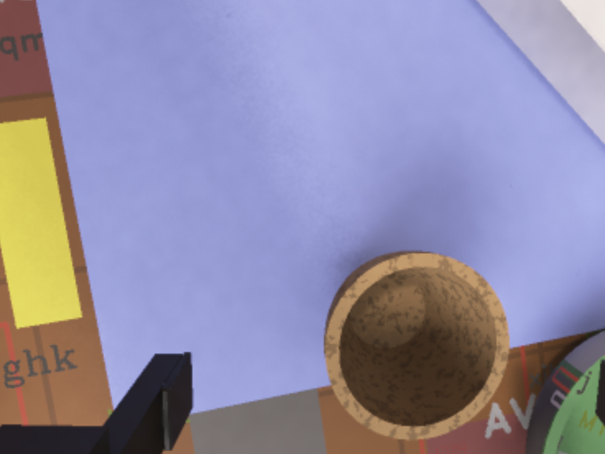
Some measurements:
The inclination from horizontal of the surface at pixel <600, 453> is 0°.
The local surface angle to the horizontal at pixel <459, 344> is 77°.
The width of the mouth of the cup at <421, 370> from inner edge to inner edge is 4.6 centimeters.
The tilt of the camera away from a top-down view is 8°.
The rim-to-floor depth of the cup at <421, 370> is 4.2 centimeters.
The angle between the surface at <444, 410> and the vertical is 6°.
